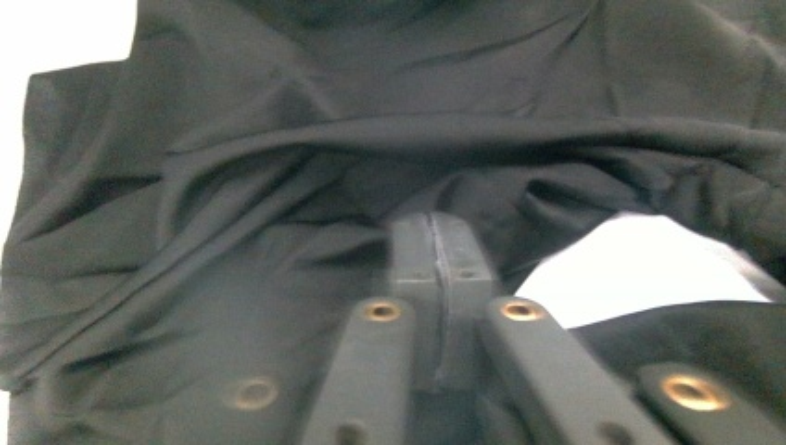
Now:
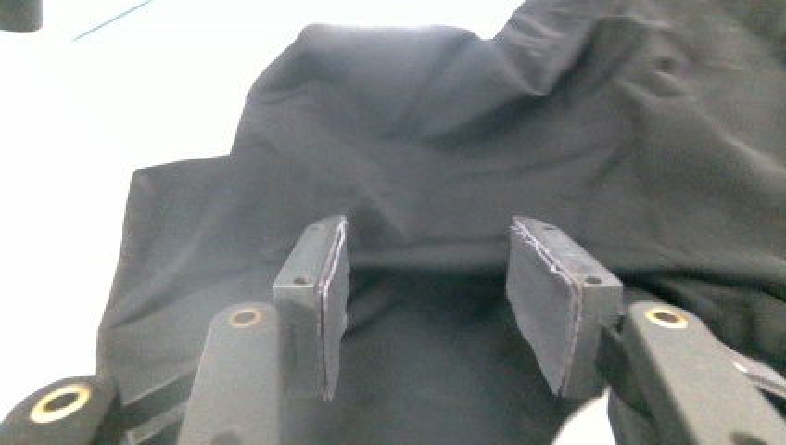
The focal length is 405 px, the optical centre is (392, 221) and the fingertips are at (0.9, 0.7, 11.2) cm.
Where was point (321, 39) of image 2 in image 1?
out of view
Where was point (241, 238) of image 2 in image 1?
[154, 137]
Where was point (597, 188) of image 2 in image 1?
[553, 65]
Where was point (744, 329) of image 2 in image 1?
[697, 198]
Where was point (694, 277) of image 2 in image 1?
[646, 147]
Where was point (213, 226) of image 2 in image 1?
[120, 126]
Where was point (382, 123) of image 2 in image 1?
[311, 7]
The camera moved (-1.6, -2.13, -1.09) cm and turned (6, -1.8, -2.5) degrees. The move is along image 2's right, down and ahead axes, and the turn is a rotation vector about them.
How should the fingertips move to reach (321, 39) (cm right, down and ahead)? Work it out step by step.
Match in image 1: out of view, so can't triangulate
Depth by eye ~ 20.0 cm
Right of the camera = (x - centre x) * depth / focal length = (321 - 392) * 20.0 / 405 = -3.5 cm
Down from the camera = (y - centre y) * depth / focal length = (39 - 221) * 20.0 / 405 = -9.0 cm
From the fingertips = (right, down, depth) - fingertips = (-3.5, -9.0, 20.0) - (0.9, 0.7, 11.2) = (-4.4, -9.7, 8.8) cm
Between the fingers? no
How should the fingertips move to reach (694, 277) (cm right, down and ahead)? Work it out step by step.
Match in image 1: (646, 147)
Lens distortion: small
With the camera's turn undone = (646, 147) rotated by (-6, 1.8, 2.5) degrees = (663, 201)
Shift in y = 201 - 277 = -76 px
Pixels from centre = 201 - 221 = -20 px
Depth = (focal length * move down - pixels from centre * move ahead) / shift = (405 * (-2.13) - (-20) * (-1.09)) / (-76) = (-862.65 - 21.8) / (-76) = -884.45 / (-76) = 11.6 cm
Right of the camera ~ 8.8 cm
Down from the camera ~ 1.6 cm
From the fingertips = (right, down, depth) - fingertips = (8.8, 1.6, 11.6) - (0.9, 0.7, 11.2) = (7.9, 0.9, 0.4) cm
Between the fingers? no
